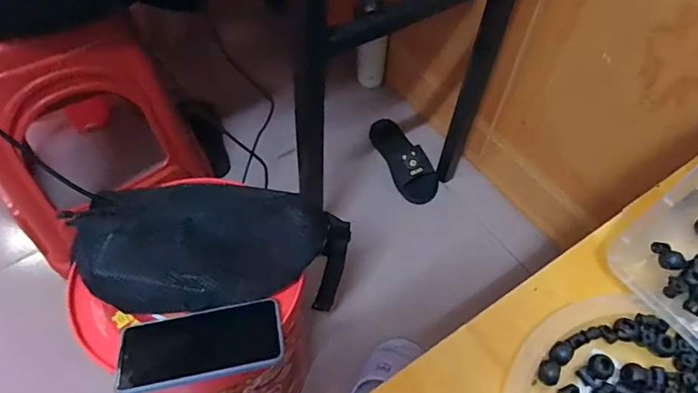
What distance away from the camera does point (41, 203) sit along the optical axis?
85.6 centimetres

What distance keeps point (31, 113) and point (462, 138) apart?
741 mm

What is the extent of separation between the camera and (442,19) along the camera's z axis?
1.020 m

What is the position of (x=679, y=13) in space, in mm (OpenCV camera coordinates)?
(412, -228, 608)

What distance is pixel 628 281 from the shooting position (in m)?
0.390

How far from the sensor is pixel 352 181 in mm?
1061

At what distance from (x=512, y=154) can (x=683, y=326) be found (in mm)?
689

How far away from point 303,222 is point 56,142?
846 millimetres

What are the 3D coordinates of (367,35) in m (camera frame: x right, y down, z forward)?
(0.024, -0.209, 0.638)

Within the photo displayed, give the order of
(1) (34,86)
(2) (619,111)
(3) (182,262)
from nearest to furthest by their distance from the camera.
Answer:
(3) (182,262) → (1) (34,86) → (2) (619,111)

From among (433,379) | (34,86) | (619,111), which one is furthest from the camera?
(619,111)

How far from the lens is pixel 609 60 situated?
0.722m

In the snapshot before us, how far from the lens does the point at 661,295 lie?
38.2 centimetres

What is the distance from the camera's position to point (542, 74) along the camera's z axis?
0.838m

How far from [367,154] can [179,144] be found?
40.9 centimetres

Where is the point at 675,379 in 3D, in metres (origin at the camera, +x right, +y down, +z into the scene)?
(0.238, 0.133, 0.355)

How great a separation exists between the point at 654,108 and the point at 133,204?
2.294 feet

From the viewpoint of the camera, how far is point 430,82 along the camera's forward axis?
1.149 meters

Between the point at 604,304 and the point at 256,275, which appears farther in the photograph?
the point at 256,275

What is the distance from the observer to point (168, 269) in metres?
0.521

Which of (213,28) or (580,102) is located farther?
(213,28)

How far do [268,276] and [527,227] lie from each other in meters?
0.636

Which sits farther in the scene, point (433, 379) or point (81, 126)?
point (81, 126)
